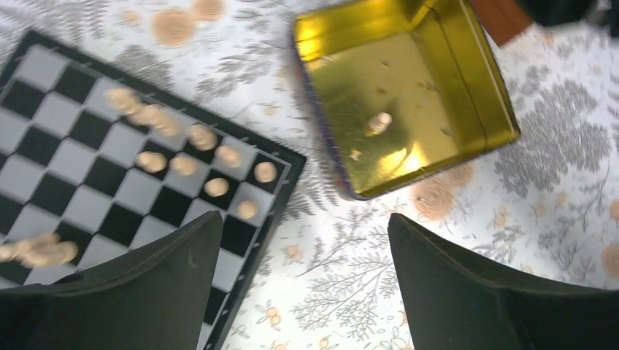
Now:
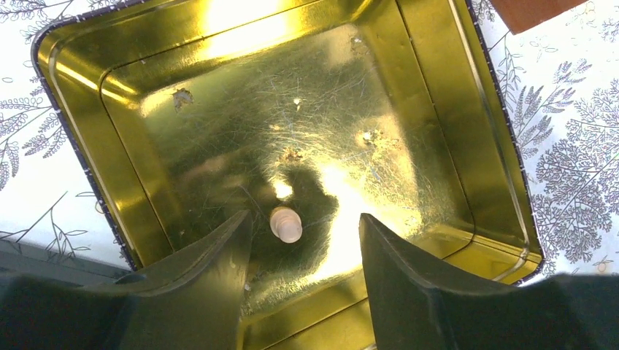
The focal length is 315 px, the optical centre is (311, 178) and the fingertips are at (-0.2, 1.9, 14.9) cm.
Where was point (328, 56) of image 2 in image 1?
[400, 46]
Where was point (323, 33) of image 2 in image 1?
[397, 35]
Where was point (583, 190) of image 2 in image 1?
[546, 145]
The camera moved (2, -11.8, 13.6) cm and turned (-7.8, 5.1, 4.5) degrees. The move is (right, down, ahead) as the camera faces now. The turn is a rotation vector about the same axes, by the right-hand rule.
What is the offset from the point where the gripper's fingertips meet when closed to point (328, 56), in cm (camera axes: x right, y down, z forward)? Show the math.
Same point in image 1: (400, 46)
Lens distortion: small
Corrected for the turn = (400, 46) rotated by (7.8, -5.1, -4.5) degrees = (363, -10)
Shift in y = -10 - 56 = -66 px
Pixels from centre = -10 - 178 = -188 px
Depth = (focal length * move down - pixels from centre * move ahead) / shift = (315 * (-11.8) - (-188) * 13.6) / (-66) = (-3717 - (-2556.8)) / (-66) = -1160.2 / (-66) = 17.6 cm
Right of the camera = (x - centre x) * depth / focal length = (328 - 311) * 17.6 / 315 = 0.9 cm
Down from the camera = (y - centre y) * depth / focal length = (56 - 178) * 17.6 / 315 = -6.8 cm
Offset = (right, down, depth) - fingertips = (0.9, -6.8, 17.6) - (-0.2, 1.9, 14.9) = (1.1, -8.7, 2.7) cm
Between the fingers? no
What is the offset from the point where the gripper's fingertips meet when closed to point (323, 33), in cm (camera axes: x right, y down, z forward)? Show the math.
Same point in image 1: (397, 35)
Lens distortion: small
Corrected for the turn = (397, 35) rotated by (7.8, -5.1, -4.5) degrees = (359, -23)
Shift in y = -23 - 33 = -56 px
Pixels from centre = -23 - 178 = -201 px
Depth = (focal length * move down - pixels from centre * move ahead) / shift = (315 * (-11.8) - (-201) * 13.6) / (-56) = (-3717 - (-2733.6)) / (-56) = -983.4 / (-56) = 17.6 cm
Right of the camera = (x - centre x) * depth / focal length = (323 - 311) * 17.6 / 315 = 0.7 cm
Down from the camera = (y - centre y) * depth / focal length = (33 - 178) * 17.6 / 315 = -8.1 cm
Offset = (right, down, depth) - fingertips = (0.7, -8.1, 17.6) - (-0.2, 1.9, 14.9) = (0.9, -10.0, 2.7) cm
Between the fingers? no
